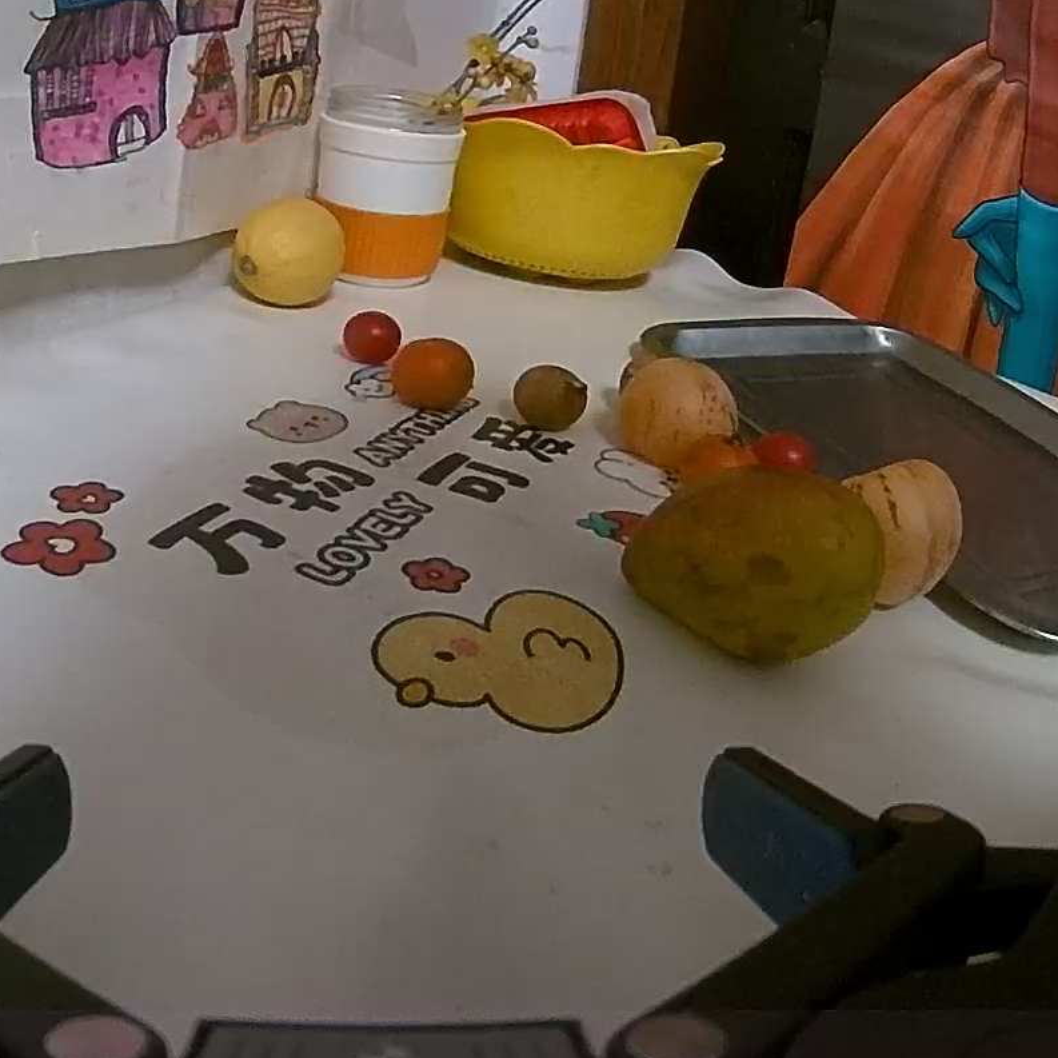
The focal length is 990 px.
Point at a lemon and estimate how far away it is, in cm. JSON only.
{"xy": [291, 251], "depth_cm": 47.1}
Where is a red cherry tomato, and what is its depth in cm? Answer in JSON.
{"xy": [371, 331], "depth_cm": 42.5}
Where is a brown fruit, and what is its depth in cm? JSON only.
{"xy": [550, 398], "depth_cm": 37.7}
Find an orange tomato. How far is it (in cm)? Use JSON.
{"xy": [430, 371], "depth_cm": 38.3}
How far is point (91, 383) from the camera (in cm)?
37.1
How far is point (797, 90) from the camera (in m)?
0.824
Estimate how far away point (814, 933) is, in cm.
7.1
